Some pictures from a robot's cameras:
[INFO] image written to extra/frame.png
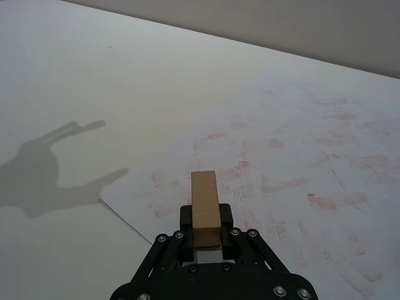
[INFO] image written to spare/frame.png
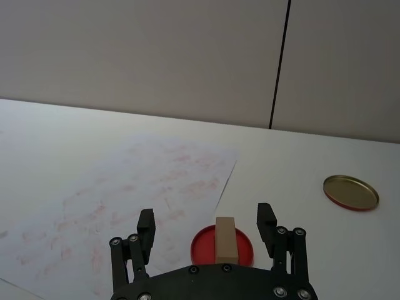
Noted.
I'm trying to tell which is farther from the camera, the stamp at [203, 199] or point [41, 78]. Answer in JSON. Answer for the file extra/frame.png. {"estimate": "point [41, 78]"}
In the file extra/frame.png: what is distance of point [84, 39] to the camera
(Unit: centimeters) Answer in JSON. {"estimate_cm": 44.4}
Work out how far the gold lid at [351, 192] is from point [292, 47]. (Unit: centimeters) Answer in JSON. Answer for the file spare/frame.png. {"estimate_cm": 24.1}
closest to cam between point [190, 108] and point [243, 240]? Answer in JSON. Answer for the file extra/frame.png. {"estimate": "point [243, 240]"}
